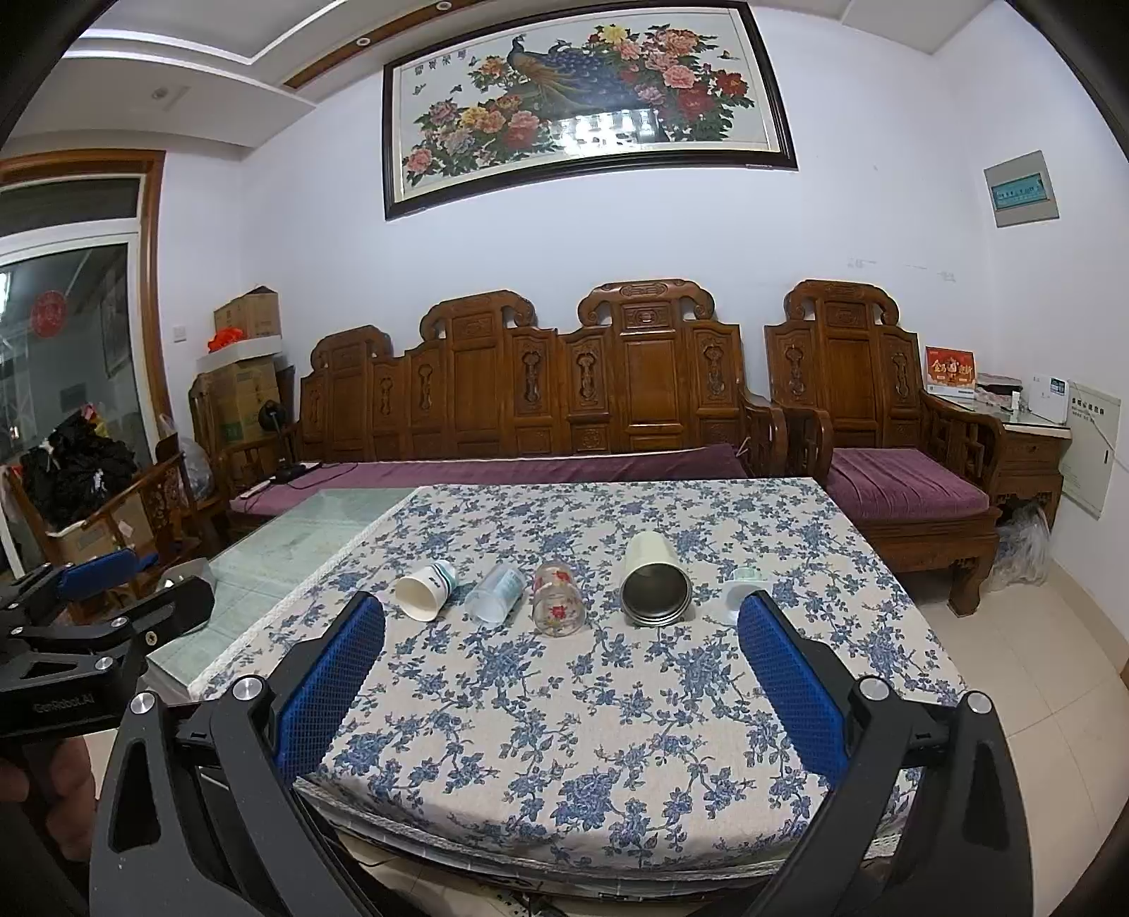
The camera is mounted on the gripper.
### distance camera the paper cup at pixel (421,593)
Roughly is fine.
56 cm from the camera.

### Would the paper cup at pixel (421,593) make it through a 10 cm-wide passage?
Yes.

